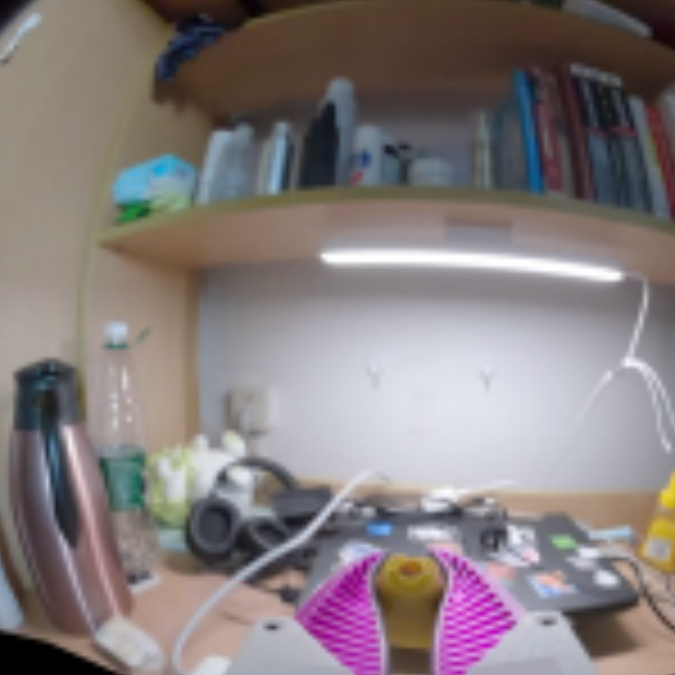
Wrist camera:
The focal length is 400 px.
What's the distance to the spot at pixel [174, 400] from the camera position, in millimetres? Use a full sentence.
The z-distance from the camera to the spot at pixel [174, 400] is 699 millimetres.
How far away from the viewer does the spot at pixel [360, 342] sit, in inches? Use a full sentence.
Relative to the camera, the spot at pixel [360, 342] sits at a depth of 31.0 inches.
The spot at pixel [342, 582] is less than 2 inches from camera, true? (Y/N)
N.
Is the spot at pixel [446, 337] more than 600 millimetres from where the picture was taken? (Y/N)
Y.
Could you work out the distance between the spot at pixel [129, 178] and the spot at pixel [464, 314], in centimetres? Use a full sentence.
A string stretched from the spot at pixel [129, 178] to the spot at pixel [464, 314] would measure 64.9 centimetres.
